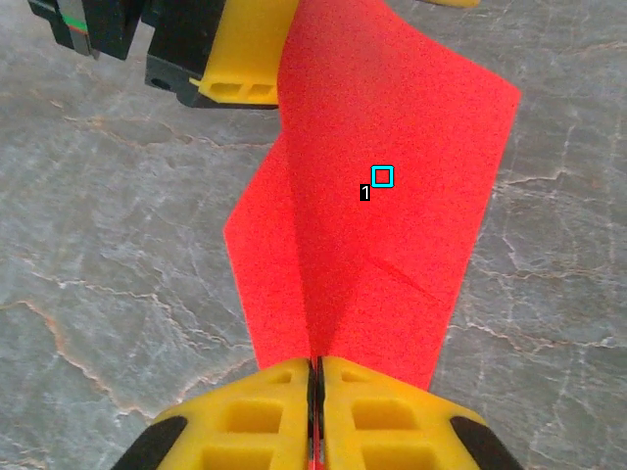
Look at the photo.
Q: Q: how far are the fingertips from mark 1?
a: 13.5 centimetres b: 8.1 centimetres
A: b
